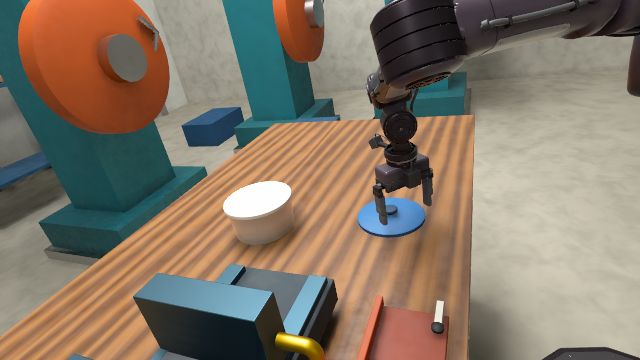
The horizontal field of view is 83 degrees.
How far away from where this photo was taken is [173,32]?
247.42 inches

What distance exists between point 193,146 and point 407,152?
13.616 ft

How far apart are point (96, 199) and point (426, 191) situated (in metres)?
2.477

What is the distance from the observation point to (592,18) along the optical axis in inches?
16.14

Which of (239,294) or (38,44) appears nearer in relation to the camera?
(239,294)

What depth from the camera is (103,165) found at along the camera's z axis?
233.0 cm

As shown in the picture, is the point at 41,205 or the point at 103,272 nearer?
the point at 103,272

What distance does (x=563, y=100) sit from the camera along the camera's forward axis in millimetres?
3759

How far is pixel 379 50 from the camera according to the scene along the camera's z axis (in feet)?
1.350

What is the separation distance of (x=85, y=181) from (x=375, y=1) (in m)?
4.174

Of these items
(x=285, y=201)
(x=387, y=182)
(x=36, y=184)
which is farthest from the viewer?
(x=36, y=184)

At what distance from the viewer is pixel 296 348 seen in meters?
0.448

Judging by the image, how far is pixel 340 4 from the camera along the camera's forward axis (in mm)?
5098

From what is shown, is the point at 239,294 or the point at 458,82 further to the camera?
the point at 458,82

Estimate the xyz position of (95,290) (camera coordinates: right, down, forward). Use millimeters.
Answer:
(-520, 256, 840)

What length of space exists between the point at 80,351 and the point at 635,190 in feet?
9.391

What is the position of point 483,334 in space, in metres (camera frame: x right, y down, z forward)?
(0.694, 0.656, 1.541)

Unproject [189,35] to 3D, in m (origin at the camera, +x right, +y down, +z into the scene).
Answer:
(-2.229, -2.468, 6.200)

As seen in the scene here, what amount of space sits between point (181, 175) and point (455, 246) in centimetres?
256.6

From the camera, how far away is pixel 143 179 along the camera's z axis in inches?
102.94

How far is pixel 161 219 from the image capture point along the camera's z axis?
1.093m

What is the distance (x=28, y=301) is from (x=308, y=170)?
7.314 ft

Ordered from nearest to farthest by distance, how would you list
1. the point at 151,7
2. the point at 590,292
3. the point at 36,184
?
1. the point at 590,292
2. the point at 36,184
3. the point at 151,7
